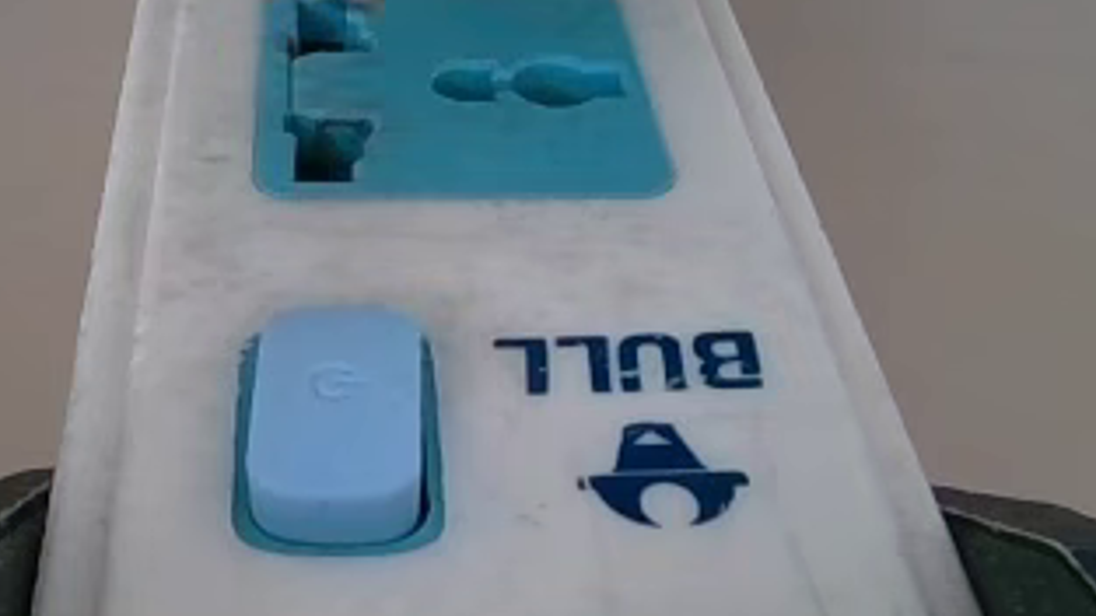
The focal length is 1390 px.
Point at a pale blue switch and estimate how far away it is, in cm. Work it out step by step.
Pixel: (334, 414)
Opposite edges: (250, 425), (421, 425)
Apparent size = 421 - 250 = 171 px
True size ≈ 1.0 cm
Depth = focal length * true size / apparent size = 1390 * 1.0 / 171 = 8.1 cm
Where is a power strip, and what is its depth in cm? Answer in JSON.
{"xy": [498, 554], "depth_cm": 8.0}
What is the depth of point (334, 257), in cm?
9.7
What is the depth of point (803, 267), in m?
0.10
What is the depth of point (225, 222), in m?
0.10
